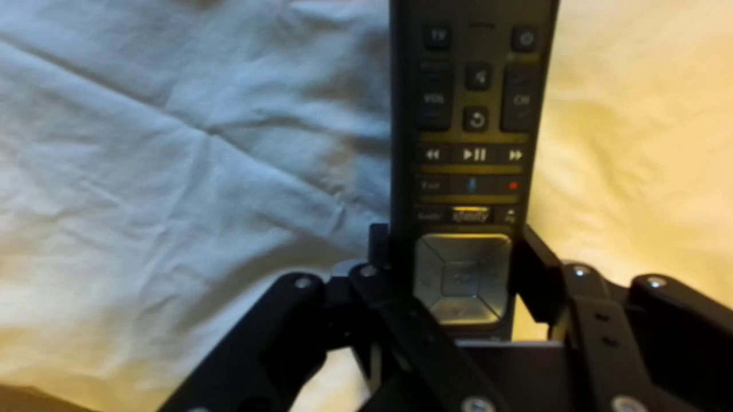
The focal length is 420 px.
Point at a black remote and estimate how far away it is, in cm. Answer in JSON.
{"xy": [472, 44], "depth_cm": 11.9}
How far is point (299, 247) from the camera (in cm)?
18.7
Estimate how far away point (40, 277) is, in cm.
18.1
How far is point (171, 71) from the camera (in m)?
0.168
